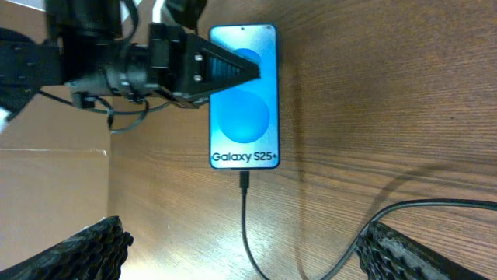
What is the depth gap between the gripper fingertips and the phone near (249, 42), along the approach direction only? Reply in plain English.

The phone: 18.2 centimetres.

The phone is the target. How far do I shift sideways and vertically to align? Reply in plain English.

Move the gripper 0.2 centimetres to the right and 5.6 centimetres up.

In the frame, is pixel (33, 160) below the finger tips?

No.

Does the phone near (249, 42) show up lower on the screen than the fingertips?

No.

